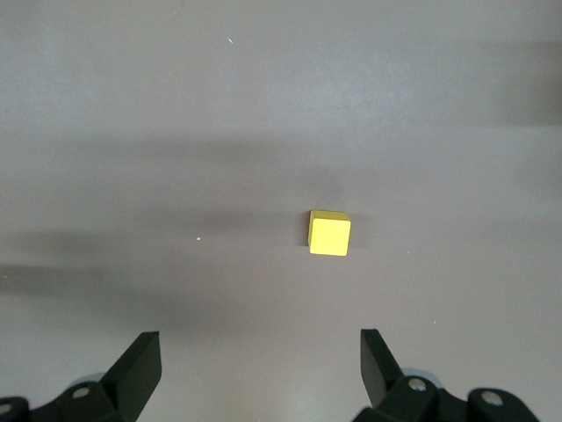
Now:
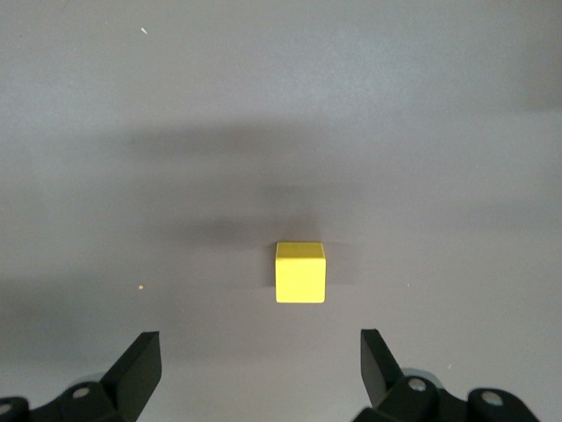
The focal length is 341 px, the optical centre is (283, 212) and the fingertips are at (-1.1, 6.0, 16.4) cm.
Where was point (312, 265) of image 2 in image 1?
[340, 225]
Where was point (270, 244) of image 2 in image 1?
[305, 212]
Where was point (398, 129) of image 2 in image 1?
[410, 131]
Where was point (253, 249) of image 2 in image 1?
[290, 214]
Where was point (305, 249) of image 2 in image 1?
[333, 215]
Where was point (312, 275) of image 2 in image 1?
[338, 233]
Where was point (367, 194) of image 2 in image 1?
[383, 179]
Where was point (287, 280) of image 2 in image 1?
[319, 236]
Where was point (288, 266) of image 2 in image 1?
[321, 225]
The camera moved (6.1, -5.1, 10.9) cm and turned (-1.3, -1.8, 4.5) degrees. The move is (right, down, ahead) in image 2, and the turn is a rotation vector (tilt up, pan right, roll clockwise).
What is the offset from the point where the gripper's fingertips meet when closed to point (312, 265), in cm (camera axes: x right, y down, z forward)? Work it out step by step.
In image 1: (340, 225)
Lens distortion: small
Corrected for the turn = (340, 225) rotated by (1.3, 1.8, -4.5) degrees = (352, 212)
Shift in y = 212 - 265 = -53 px
Pixels from centre = 212 - 212 = 0 px
Depth = (focal length * move down - pixels from centre * move ahead) / shift = (341 * (-5.1) - 0 * 10.9) / (-53) = (-1739.1 - 0) / (-53) = -1739.1 / (-53) = 32.8 cm
Right of the camera = (x - centre x) * depth / focal length = (312 - 283) * 32.8 / 341 = 2.8 cm
Down from the camera = (y - centre y) * depth / focal length = (265 - 212) * 32.8 / 341 = 5.1 cm
Offset = (right, down, depth) - fingertips = (2.8, 5.1, 32.8) - (-1.1, 6.0, 16.4) = (3.9, -0.9, 16.4) cm
Would closing now pinch that exact spot? no
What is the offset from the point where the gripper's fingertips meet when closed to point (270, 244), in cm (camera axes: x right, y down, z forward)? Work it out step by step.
In image 1: (305, 212)
Lens distortion: small
Corrected for the turn = (305, 212) rotated by (1.3, 1.8, -4.5) degrees = (315, 202)
Shift in x = 315 - 270 = 45 px
Pixels from centre = 315 - 283 = 32 px
Depth = (focal length * move right - pixels from centre * move ahead) / shift = (341 * 6.1 - 32 * 10.9) / 45 = (2080.1 - 348.8) / 45 = 1731.3 / 45 = 38.5 cm
Right of the camera = (x - centre x) * depth / focal length = (270 - 283) * 38.5 / 341 = -1.5 cm
Down from the camera = (y - centre y) * depth / focal length = (244 - 212) * 38.5 / 341 = 3.6 cm
Offset = (right, down, depth) - fingertips = (-1.5, 3.6, 38.5) - (-1.1, 6.0, 16.4) = (-0.4, -2.4, 22.1) cm
Would closing now pinch that exact spot? no
